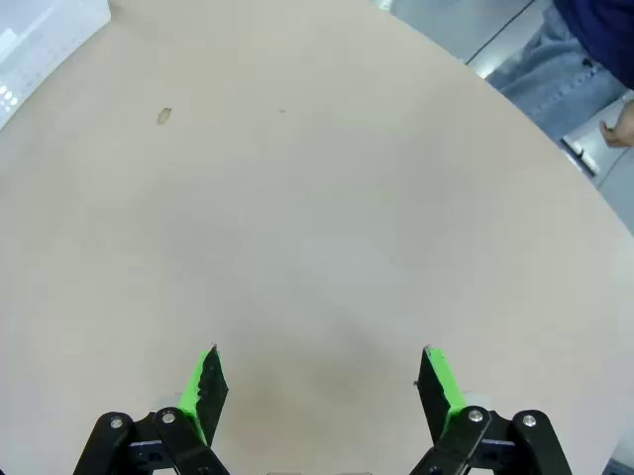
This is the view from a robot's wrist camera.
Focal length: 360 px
If I'm looking through this camera, how far away is the spot at pixel (x=450, y=263)?
a: 45.6 cm
b: 9.6 cm
c: 16.1 cm
d: 27.1 cm
d
If I'm looking through this camera, how far away is the spot at pixel (x=115, y=95)?
a: 25.7 cm
b: 83.2 cm
c: 46.3 cm
a
If I'm looking through this camera, how far away is the spot at pixel (x=318, y=345)?
a: 13.7 cm
b: 24.6 cm
b
If I'm looking through this camera, how far away is the spot at pixel (x=69, y=50)?
a: 13.2 cm
b: 6.8 cm
c: 25.3 cm
d: 3.6 cm
c
If I'm looking through this camera, how far away is the spot at pixel (x=185, y=23)?
a: 15.3 cm
b: 27.9 cm
c: 50.9 cm
b
If I'm looking through this camera, how far away is the spot at pixel (x=535, y=55)?
a: 53.8 cm
b: 28.1 cm
a
So is the spot at pixel (x=405, y=332) further from the camera than 10 cm, would you say?
a: No
b: Yes
b
